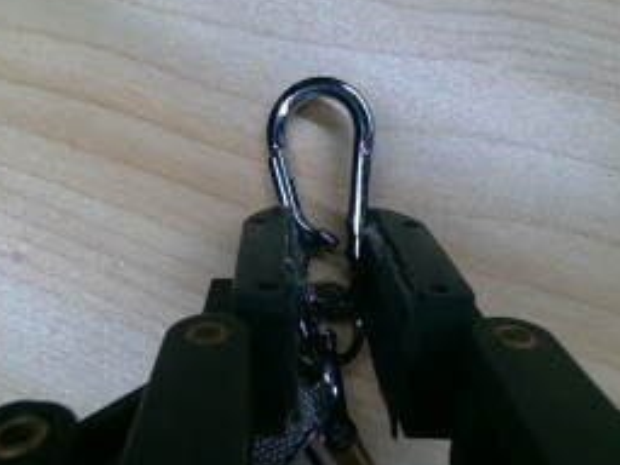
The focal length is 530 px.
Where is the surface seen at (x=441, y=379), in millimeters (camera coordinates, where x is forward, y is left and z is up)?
(76, -19, -21)

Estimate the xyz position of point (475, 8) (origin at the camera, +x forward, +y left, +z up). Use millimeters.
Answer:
(114, -35, 48)

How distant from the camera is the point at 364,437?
113 mm

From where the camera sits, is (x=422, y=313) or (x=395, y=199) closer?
(x=422, y=313)

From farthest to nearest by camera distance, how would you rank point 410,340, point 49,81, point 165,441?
point 49,81
point 410,340
point 165,441

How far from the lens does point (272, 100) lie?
110 millimetres

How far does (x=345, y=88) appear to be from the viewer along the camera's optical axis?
0.354 feet

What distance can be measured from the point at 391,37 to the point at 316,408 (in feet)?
0.251

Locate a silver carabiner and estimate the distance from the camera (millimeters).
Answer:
[325, 148], 111 millimeters

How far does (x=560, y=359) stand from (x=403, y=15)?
0.078 metres

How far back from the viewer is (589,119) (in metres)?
0.116

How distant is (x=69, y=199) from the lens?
0.107 metres

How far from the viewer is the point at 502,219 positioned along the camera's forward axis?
11.5 cm

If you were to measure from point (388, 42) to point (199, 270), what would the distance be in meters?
0.062

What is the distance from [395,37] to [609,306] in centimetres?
7.4

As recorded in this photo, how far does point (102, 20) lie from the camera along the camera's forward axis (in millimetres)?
107

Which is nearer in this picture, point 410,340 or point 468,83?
point 410,340

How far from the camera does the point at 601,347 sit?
0.384ft
